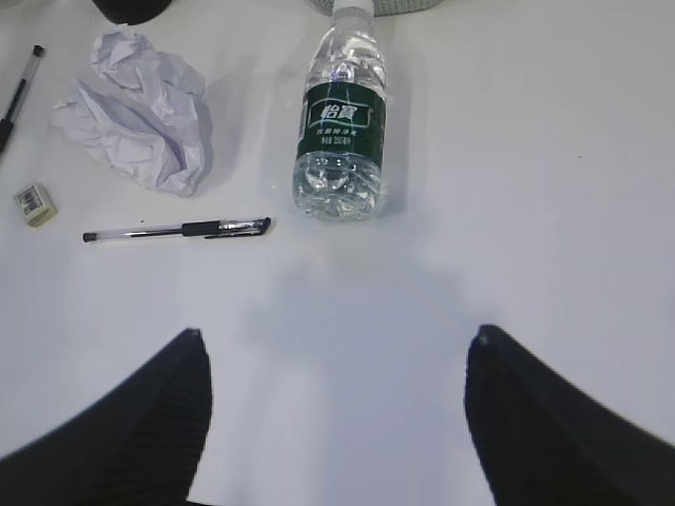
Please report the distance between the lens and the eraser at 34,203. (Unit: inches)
~16.7 in
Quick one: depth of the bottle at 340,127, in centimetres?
~34.0 cm
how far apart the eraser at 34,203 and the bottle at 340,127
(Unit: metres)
~0.267 m
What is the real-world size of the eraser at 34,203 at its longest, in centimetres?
~3.6 cm
